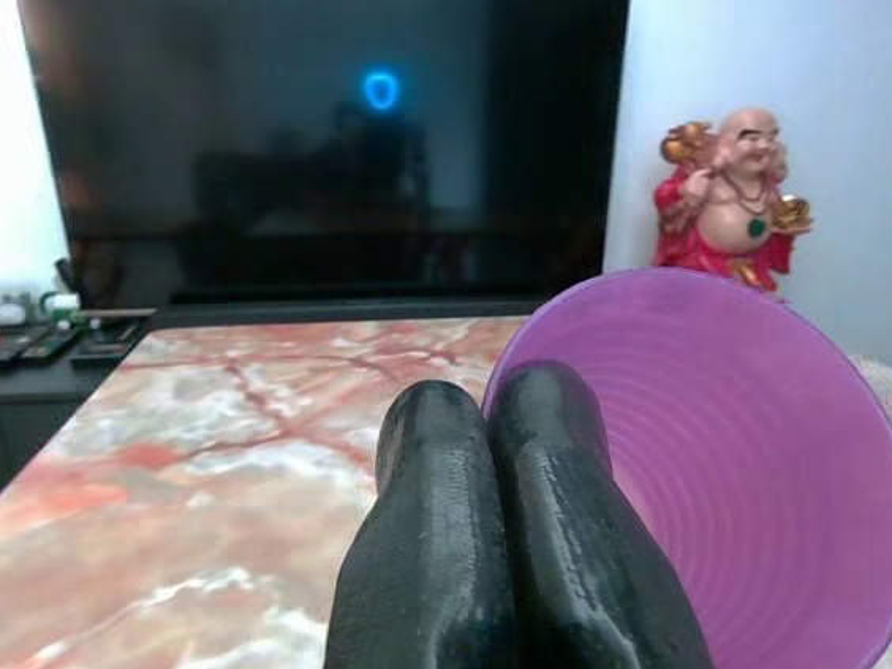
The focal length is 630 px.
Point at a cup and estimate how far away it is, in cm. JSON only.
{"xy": [747, 489], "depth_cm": 13.6}
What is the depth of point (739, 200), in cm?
127.9
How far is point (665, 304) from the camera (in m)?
0.127
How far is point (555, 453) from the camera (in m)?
0.076
